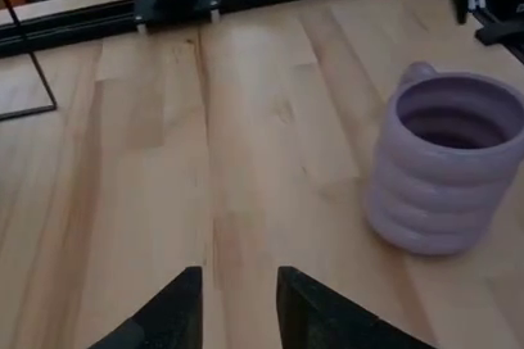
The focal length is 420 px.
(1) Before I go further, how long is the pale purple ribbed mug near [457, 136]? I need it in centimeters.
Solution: 12.0
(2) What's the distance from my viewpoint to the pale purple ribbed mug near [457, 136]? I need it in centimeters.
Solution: 28.2
